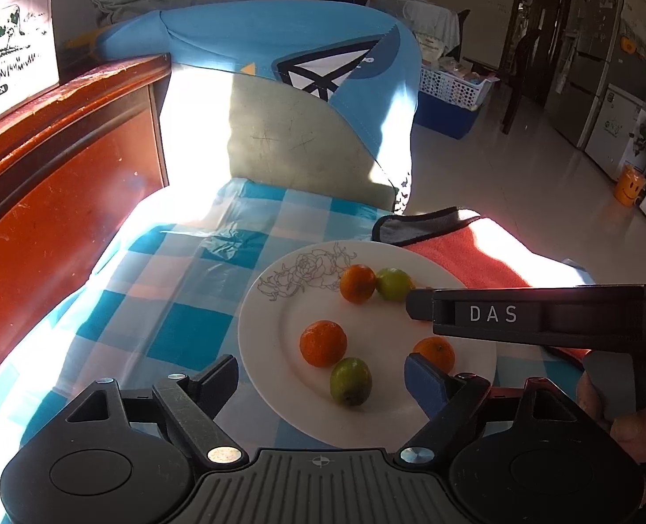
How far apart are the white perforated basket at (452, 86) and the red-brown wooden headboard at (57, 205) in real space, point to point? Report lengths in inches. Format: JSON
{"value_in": 66}

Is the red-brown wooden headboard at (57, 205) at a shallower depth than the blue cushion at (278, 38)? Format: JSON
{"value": true}

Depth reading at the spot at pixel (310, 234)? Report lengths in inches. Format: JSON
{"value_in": 14}

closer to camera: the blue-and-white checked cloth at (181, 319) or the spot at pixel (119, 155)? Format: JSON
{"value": "blue-and-white checked cloth at (181, 319)"}

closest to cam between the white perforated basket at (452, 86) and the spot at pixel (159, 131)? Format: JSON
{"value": "spot at pixel (159, 131)"}

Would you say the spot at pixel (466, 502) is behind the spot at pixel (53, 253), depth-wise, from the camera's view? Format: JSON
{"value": false}

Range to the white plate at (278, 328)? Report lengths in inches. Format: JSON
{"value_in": 10}

